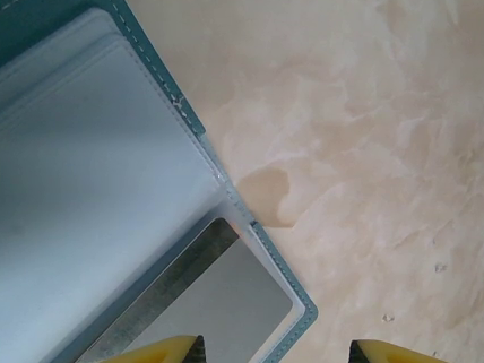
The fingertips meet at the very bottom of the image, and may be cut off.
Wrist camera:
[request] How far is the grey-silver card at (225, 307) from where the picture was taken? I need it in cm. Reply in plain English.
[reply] Along the camera's viewing axis, the grey-silver card at (225, 307) is 15.5 centimetres out.
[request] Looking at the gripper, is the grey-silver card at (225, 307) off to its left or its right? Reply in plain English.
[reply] Aligning the TCP with the grey-silver card at (225, 307) requires a shift to the left.
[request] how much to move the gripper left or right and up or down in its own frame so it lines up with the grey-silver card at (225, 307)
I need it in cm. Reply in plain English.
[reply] The sideways and vertical offset from the gripper's axis to the grey-silver card at (225, 307) is 1.8 centimetres left and 3.0 centimetres down.
